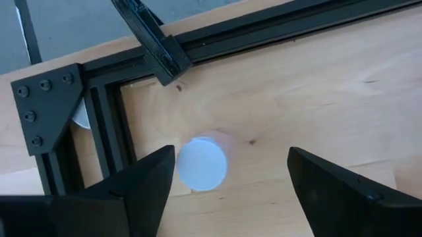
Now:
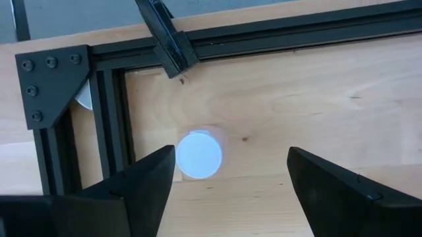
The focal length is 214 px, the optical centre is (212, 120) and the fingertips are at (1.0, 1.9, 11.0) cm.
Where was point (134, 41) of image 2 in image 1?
[123, 53]
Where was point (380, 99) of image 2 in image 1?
[399, 80]
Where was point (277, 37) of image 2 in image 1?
[271, 27]
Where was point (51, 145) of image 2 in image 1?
[53, 170]
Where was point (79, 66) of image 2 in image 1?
[72, 86]
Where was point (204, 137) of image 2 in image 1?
[207, 144]
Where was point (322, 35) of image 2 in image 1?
[321, 18]
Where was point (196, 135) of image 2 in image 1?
[198, 142]
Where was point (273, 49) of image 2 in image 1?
[269, 40]
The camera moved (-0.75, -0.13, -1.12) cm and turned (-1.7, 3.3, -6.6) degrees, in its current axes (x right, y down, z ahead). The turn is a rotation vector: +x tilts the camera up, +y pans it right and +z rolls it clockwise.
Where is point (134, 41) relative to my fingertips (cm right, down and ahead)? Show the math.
In image 1: (123, 53)
Lens distortion: small
Without the rotation = (123, 53) rotated by (1.7, -3.3, 6.6) degrees = (116, 33)
Parallax in x = 116 − 134 = -18 px
Pixels from centre = 116 − 212 = -96 px
Depth = (focal length × move right − pixels from centre × move ahead) / parallax = (214 × (-0.75) − (-96) × (-1.12)) / (-18) = (-160.5 − 107.52) / (-18) = -268.02 / (-18) = 14.9 cm
Right of the camera = (x − centre x) × depth / focal length = (134 − 212) × 14.9 / 214 = -5.4 cm
Down from the camera = (y − centre y) × depth / focal length = (41 − 120) × 14.9 / 214 = -5.5 cm
From the fingertips = (right, down, depth) − fingertips = (-5.4, -5.5, 14.9) − (1.0, 1.9, 11.0) = (-6.4, -7.4, 3.9) cm
Between the fingers? no
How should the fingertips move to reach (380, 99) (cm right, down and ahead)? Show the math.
In image 1: (399, 80)
Lens distortion: small
Without the rotation = (399, 80) rotated by (1.7, -3.3, 6.6) degrees = (383, 96)
Parallax in x = 383 − 380 = 3 px, too small to triangulate
Estimated depth ≈ 16.3 cm
Right of the camera ≈ 13.0 cm
Down from the camera ≈ -1.7 cm
From the fingertips = (right, down, depth) − fingertips = (13.0, -1.7, 16.3) − (1.0, 1.9, 11.0) = (12.0, -3.6, 5.3) cm
Between the fingers? no
